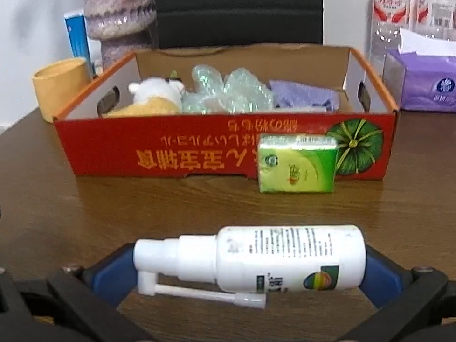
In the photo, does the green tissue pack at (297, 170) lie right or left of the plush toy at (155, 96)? Right.
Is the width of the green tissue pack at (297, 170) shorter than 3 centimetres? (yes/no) No.
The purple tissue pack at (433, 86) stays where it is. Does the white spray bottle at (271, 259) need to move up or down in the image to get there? Up.
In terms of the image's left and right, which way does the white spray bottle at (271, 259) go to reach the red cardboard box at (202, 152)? Left.
